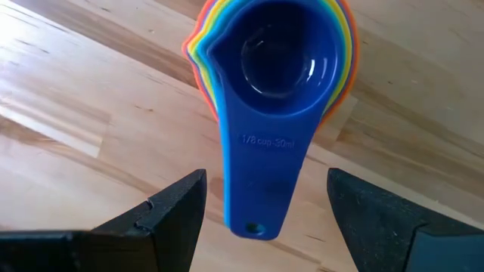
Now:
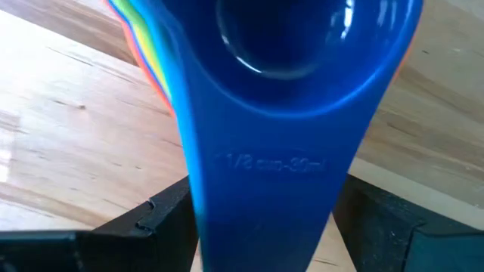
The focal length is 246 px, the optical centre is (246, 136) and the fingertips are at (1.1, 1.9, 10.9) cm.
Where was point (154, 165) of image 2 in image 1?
[194, 152]
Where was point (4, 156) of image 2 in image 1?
[99, 140]
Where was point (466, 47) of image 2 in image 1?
[421, 80]
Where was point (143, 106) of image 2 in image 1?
[190, 111]
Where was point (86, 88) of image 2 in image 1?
[155, 98]
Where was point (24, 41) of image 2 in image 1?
[120, 67]
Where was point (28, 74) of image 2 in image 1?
[119, 88]
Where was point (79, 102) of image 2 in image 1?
[149, 107]
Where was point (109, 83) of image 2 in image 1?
[170, 95]
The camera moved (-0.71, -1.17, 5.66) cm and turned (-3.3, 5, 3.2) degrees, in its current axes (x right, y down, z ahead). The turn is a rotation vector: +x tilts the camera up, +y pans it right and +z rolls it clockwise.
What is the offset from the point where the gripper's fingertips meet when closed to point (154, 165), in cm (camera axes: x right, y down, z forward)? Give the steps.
Same point in image 1: (194, 152)
Lens distortion: small, but the point shifts too little to triangulate reliably
Depth by eye ~ 13.6 cm
Right of the camera = (x - centre x) * depth / focal length = (154 - 246) * 13.6 / 246 = -5.1 cm
Down from the camera = (y - centre y) * depth / focal length = (165 - 136) * 13.6 / 246 = 1.6 cm
Offset = (right, down, depth) - fingertips = (-5.1, 1.6, 13.6) - (1.1, 1.9, 10.9) = (-6.2, -0.3, 2.7) cm
Would closing now pinch that exact spot? no
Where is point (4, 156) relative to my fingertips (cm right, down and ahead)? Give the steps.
Same point in image 1: (99, 140)
Lens distortion: small
With the camera's turn undone = (99, 140) rotated by (3.3, -5, -3.2) degrees = (68, 135)
Shift in x = 68 - 4 = 64 px
Pixels from centre = 68 - 246 = -178 px
Depth = (focal length * move right - pixels from centre * move ahead) / shift = (246 * (-0.71) - (-178) * 5.66) / 64 = (-174.66 - (-1007.48)) / 64 = 832.82 / 64 = 13.0 cm
Right of the camera = (x - centre x) * depth / focal length = (4 - 246) * 13.0 / 246 = -12.8 cm
Down from the camera = (y - centre y) * depth / focal length = (156 - 136) * 13.0 / 246 = 1.1 cm
Offset = (right, down, depth) - fingertips = (-12.8, 1.1, 13.0) - (1.1, 1.9, 10.9) = (-13.9, -0.8, 2.1) cm
Would closing now pinch that exact spot? no
